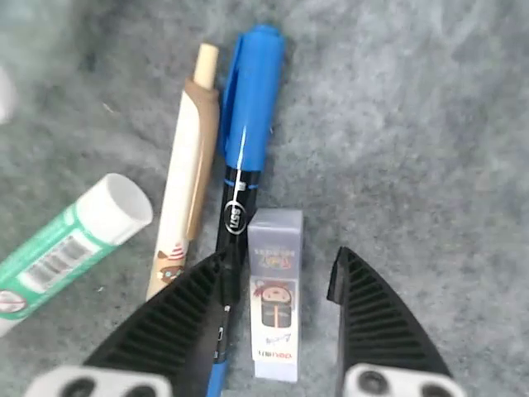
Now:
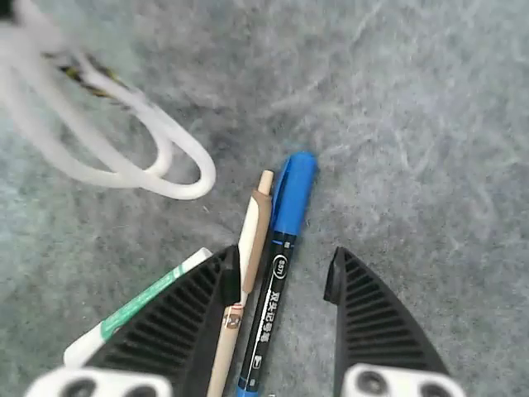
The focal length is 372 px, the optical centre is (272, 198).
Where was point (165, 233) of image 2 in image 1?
[51, 149]
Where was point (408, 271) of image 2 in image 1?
[417, 198]
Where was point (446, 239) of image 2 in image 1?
[478, 152]
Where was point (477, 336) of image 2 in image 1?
[494, 276]
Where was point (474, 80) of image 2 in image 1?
out of view
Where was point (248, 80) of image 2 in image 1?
out of view
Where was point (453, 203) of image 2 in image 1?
[500, 96]
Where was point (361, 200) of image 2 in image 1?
[357, 92]
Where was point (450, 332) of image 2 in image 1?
[460, 272]
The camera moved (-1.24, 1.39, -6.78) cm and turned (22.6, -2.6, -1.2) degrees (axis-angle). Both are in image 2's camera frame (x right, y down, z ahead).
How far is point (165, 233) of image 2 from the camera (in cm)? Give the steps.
In image 1: (51, 149)
Lens distortion: small
Without the rotation = (51, 149) rotated by (-22.6, 2.6, 1.2) degrees = (68, 293)
Disparity in x = 68 - 165 = -97 px
Pixels from centre = 68 - 272 = -204 px
Depth = (focal length * move right - pixels from centre * move ahead) / disparity = (372 * (-1.24) - (-204) * (-6.78)) / (-97) = (-461.28 - 1383.12) / (-97) = -1844.4 / (-97) = 19.0 cm
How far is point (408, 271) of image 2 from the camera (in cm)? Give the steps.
In image 1: (417, 198)
Lens distortion: small
Without the rotation = (417, 198) rotated by (-22.6, 2.6, 1.2) degrees = (449, 358)
Disparity in y = 358 - 271 = 87 px
Pixels from centre = 358 - 198 = 160 px
Depth = (focal length * move down - pixels from centre * move ahead) / disparity = (372 * 1.39 - 160 * (-6.78)) / 87 = (517.08 - (-1084.8)) / 87 = 1601.88 / 87 = 18.4 cm
